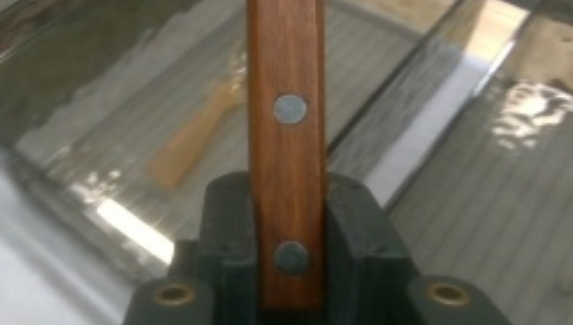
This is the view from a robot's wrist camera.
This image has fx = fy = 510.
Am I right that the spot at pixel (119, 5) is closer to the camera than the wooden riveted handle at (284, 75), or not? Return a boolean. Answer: false
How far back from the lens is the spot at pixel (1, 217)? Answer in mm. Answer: 260 millimeters
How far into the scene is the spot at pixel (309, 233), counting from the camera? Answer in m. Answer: 0.090 meters
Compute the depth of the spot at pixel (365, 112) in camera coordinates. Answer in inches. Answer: 8.3 inches
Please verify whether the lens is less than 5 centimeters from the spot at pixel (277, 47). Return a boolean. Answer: false
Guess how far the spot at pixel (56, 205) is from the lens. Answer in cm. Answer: 22.8 centimeters
